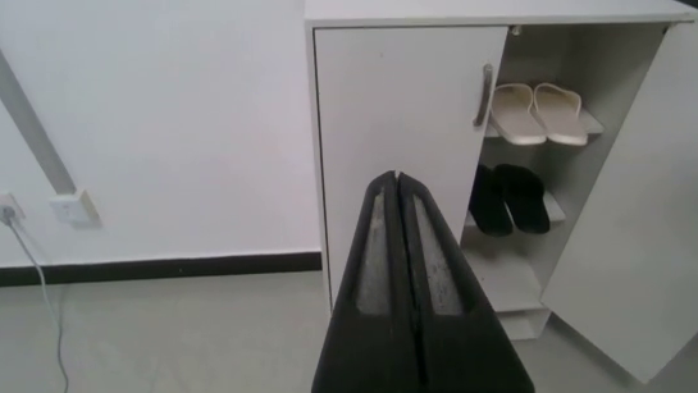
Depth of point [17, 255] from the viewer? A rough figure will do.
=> 1.16 m.
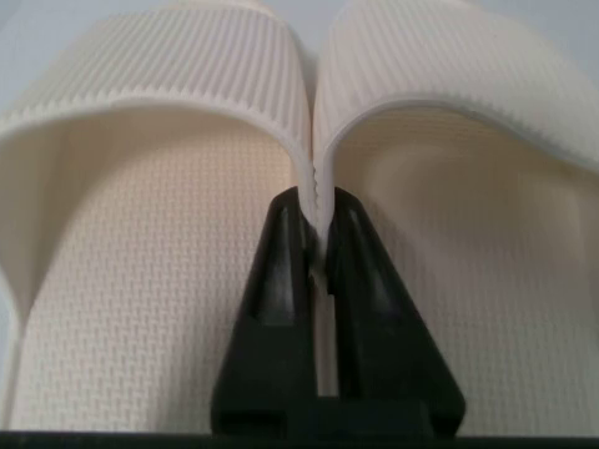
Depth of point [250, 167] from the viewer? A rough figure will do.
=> 0.21 m.
